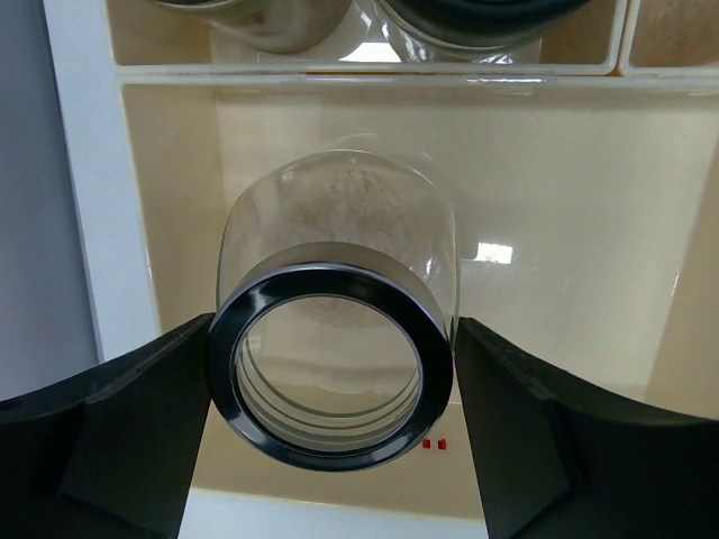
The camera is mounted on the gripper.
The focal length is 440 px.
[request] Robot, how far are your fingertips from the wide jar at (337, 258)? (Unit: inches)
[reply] 1.7 inches
